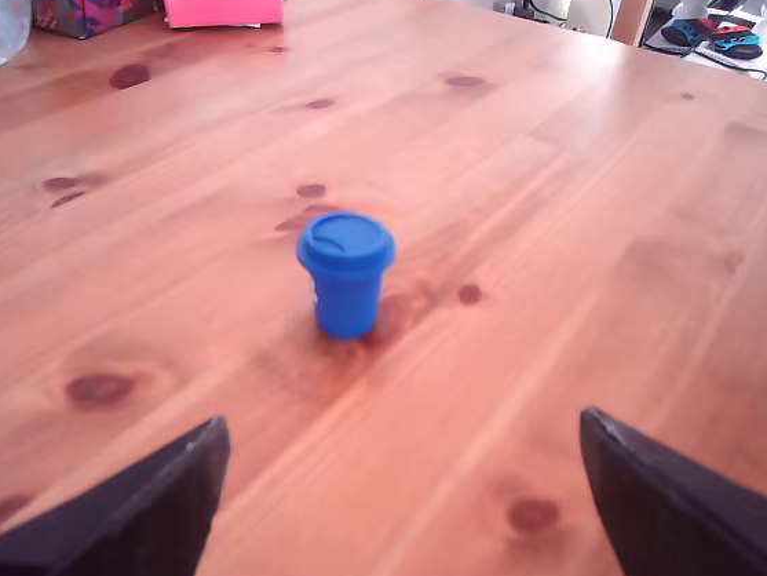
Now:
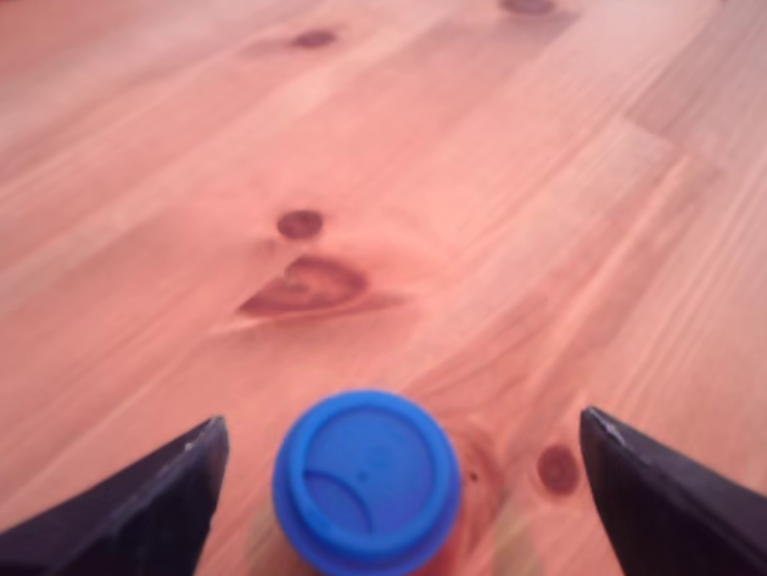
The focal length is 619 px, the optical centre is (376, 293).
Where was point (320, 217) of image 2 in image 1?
[323, 187]
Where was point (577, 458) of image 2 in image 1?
[481, 289]
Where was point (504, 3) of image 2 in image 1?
[448, 81]
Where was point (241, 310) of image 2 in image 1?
[276, 228]
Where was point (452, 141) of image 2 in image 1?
[410, 149]
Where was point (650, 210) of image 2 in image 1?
[539, 179]
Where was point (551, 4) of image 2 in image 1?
[481, 81]
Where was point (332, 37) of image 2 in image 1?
[332, 102]
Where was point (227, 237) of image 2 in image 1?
[266, 196]
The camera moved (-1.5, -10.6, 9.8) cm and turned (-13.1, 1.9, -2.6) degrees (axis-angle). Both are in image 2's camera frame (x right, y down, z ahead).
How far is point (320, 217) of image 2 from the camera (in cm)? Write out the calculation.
Same point in image 1: (323, 187)
Lens distortion: small
Corrected for the turn = (323, 187) rotated by (13.1, -1.9, 2.6) degrees = (306, 29)
Parallax in y = 29 - 217 = -188 px
Pixels from centre = 29 - 293 = -264 px
Depth = (focal length * move down - pixels from centre * move ahead) / parallax = (619 * (-10.6) - (-264) * 9.8) / (-188) = (-6561.4 - (-2587.2)) / (-188) = -3974.2 / (-188) = 21.1 cm
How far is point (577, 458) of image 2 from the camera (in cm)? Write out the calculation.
Same point in image 1: (481, 289)
Lens distortion: small
Corrected for the turn = (481, 289) rotated by (13.1, -1.9, 2.6) degrees = (466, 150)
Parallax in y = 150 - 458 = -308 px
Pixels from centre = 150 - 293 = -143 px
Depth = (focal length * move down - pixels from centre * move ahead) / parallax = (619 * (-10.6) - (-143) * 9.8) / (-308) = (-6561.4 - (-1401.4)) / (-308) = -5160 / (-308) = 16.8 cm
